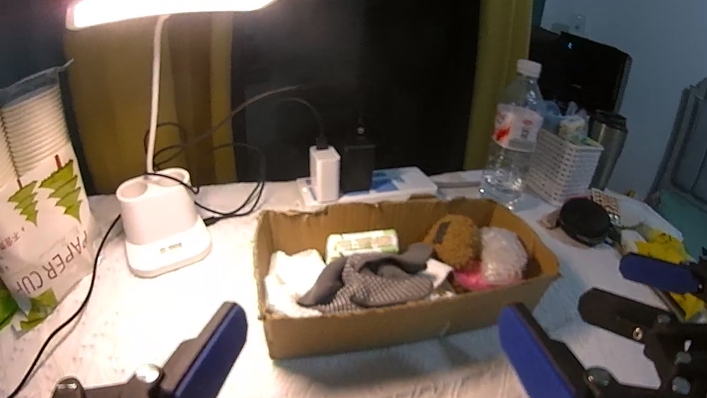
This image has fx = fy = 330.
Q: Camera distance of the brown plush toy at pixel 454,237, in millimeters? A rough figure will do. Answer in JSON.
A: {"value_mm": 304}
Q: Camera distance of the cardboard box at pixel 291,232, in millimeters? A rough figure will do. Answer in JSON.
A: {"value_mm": 310}
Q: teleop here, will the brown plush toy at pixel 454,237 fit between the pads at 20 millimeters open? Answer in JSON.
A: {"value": false}
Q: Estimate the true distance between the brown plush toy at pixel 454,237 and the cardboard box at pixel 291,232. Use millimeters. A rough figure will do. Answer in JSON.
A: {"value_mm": 156}
